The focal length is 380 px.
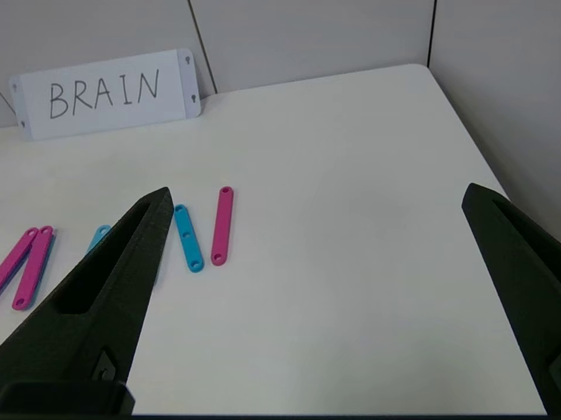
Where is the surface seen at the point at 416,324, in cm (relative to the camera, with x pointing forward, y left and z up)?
(35.1, -12.8, -10.7)

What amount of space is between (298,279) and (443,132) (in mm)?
316

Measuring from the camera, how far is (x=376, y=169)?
511 millimetres

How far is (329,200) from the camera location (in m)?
0.484

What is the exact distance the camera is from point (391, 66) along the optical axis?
0.692 meters

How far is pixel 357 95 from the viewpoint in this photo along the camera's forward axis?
0.645 metres

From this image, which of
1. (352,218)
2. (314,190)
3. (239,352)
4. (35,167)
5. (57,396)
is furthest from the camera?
(35,167)

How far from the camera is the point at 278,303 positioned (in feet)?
1.285

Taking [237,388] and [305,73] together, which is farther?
[305,73]

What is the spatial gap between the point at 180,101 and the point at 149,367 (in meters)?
0.464

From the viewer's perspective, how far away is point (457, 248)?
15.78 inches

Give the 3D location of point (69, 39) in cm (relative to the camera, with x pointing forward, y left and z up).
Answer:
(65.3, 35.8, 28.9)

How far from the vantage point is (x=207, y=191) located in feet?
1.762

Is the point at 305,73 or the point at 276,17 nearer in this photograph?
the point at 276,17

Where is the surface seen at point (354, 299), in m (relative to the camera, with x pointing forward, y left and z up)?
(0.380, -0.074, -0.090)

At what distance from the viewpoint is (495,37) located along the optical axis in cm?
51.2

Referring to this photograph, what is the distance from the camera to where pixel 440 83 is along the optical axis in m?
0.677

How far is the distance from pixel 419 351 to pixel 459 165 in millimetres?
267

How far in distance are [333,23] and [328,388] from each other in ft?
1.858

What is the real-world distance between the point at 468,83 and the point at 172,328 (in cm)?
56.4

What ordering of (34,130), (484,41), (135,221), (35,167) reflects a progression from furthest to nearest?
(34,130) → (35,167) → (484,41) → (135,221)

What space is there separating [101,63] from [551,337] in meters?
0.758

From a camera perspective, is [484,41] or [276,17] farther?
[276,17]
